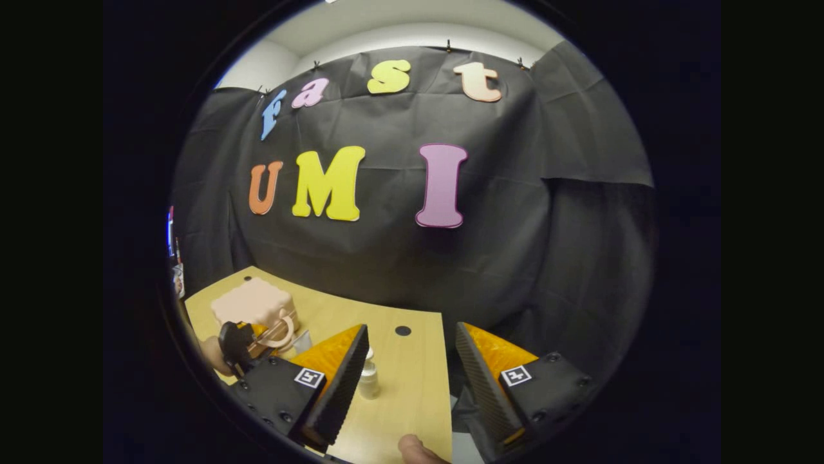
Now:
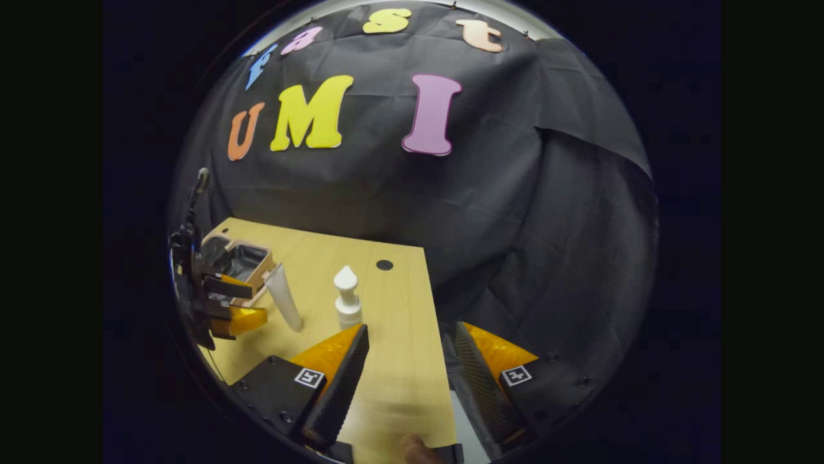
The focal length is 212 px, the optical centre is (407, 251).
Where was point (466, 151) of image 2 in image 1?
[477, 218]
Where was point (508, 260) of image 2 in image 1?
[526, 318]
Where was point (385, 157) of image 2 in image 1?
[400, 232]
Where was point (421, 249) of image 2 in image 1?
[438, 314]
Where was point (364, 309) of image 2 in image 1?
[380, 372]
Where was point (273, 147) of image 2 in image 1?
[295, 211]
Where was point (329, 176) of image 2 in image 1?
[350, 247]
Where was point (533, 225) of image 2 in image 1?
[547, 283]
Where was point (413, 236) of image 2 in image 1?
[431, 303]
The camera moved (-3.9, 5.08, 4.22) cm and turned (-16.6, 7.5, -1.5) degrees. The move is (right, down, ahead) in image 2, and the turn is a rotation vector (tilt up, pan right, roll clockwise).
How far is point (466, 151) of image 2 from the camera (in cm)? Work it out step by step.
In image 1: (477, 218)
Lens distortion: too large to triangulate
Depth ~ 60.5 cm
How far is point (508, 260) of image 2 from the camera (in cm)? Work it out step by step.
In image 1: (526, 318)
Lens distortion: too large to triangulate
Depth ~ 79.0 cm
